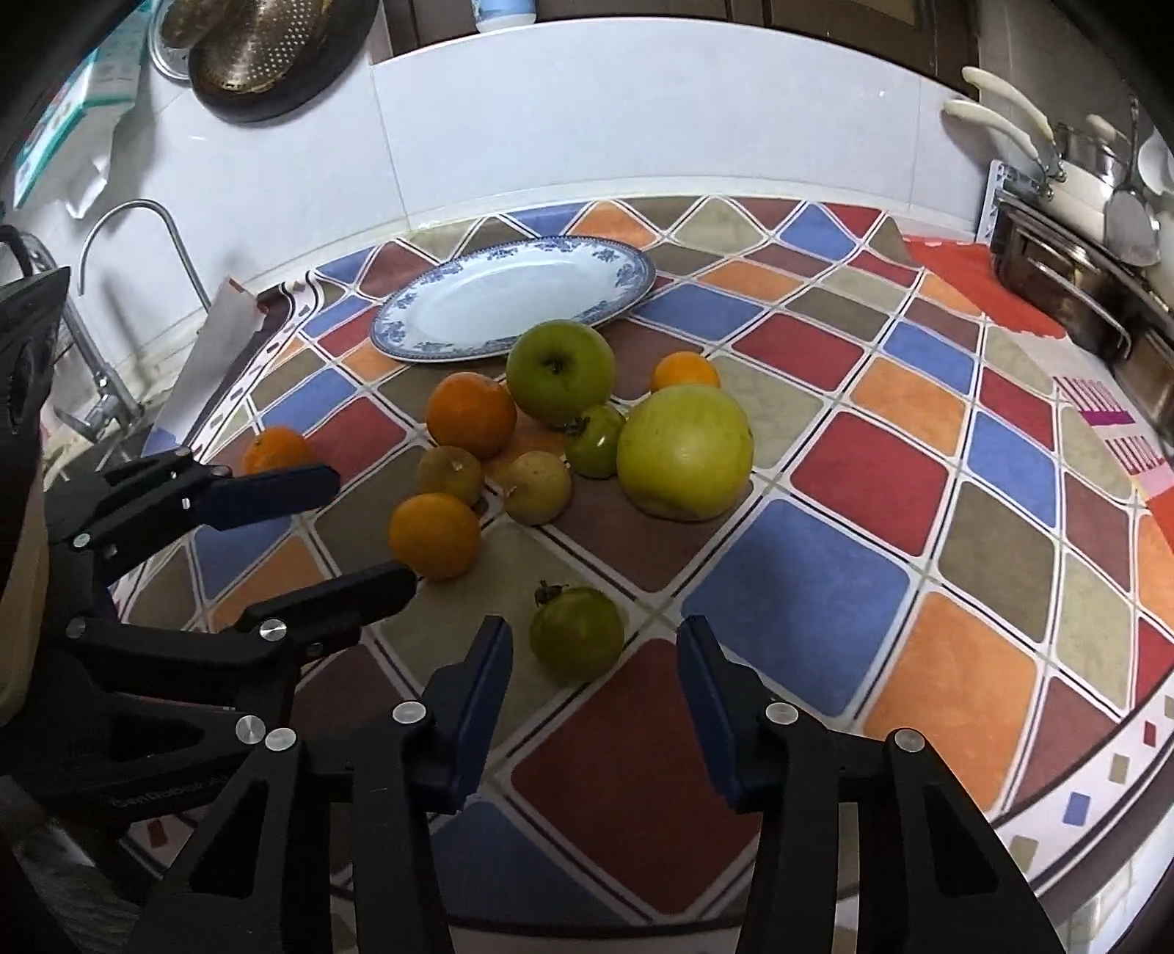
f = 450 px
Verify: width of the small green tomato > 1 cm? Yep
